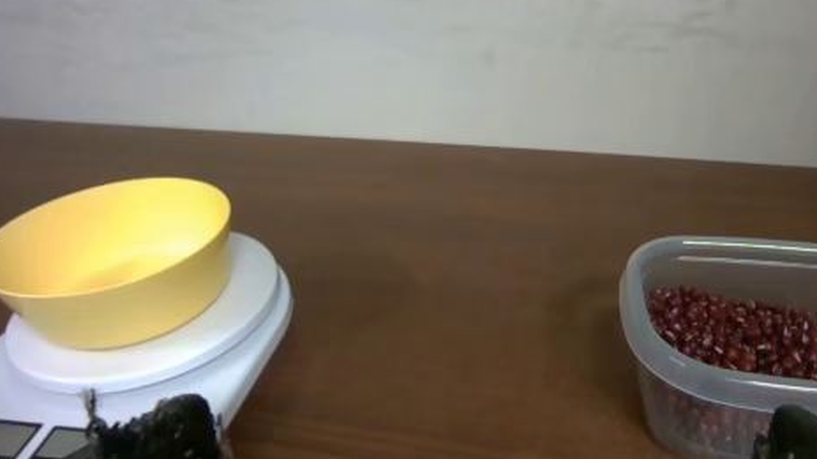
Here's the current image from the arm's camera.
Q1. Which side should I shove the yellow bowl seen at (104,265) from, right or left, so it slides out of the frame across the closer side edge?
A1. Right

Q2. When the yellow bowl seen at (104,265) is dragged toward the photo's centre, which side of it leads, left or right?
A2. Right

